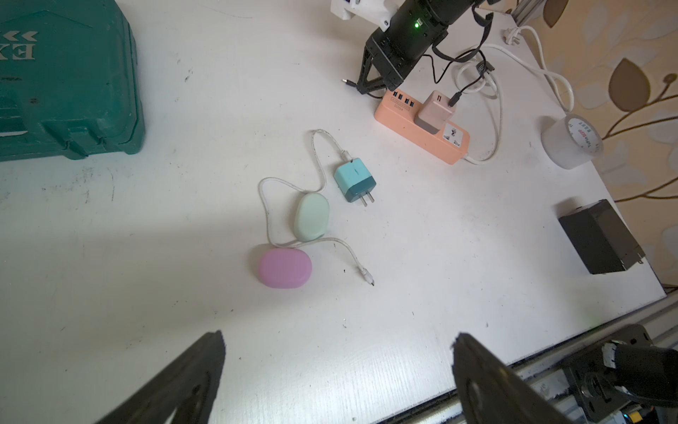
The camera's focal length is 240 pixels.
Give the pixel coordinates of a pink adapter.

(x=435, y=112)

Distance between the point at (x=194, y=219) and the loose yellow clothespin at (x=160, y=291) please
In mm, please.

No loose yellow clothespin in view, so I can't say.

Need the farther of the teal charger and the point at (x=531, y=291) from the camera.

Farther: the point at (x=531, y=291)

Please tell me the depth of the orange power strip as seen from the camera. In mm, please.

373 millimetres, roughly.

how much further is the point at (x=90, y=254) than the point at (x=180, y=368) from the cam
In mm, please.

By about 161 millimetres.

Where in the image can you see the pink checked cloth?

I'd need a view that shows the pink checked cloth, and this one doesn't.

